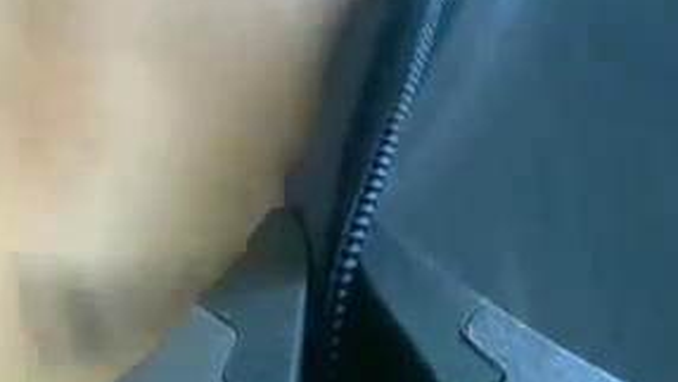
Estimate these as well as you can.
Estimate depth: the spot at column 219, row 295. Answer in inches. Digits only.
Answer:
3
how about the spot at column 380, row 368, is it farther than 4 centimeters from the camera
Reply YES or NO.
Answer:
YES
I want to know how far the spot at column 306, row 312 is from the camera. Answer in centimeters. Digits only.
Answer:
8
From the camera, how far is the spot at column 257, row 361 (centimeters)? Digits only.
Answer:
6
